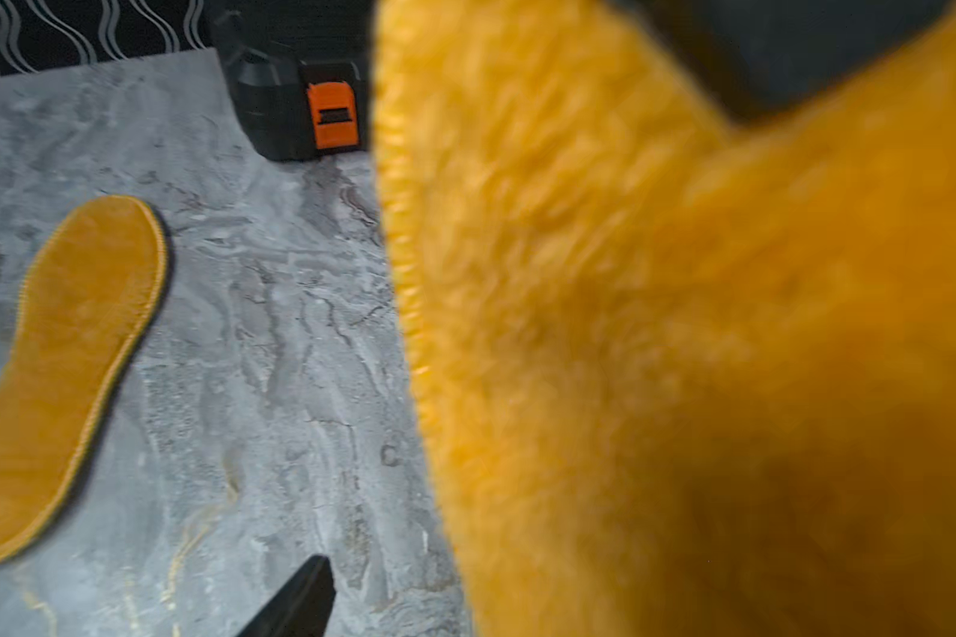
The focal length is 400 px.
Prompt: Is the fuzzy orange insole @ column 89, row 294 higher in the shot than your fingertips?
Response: Yep.

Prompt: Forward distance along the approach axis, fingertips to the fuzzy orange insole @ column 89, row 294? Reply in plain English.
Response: Counting only the direction the gripper points, the fuzzy orange insole @ column 89, row 294 is ahead of the jaw tips by 19.2 centimeters.

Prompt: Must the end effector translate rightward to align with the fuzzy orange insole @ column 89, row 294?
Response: Nope

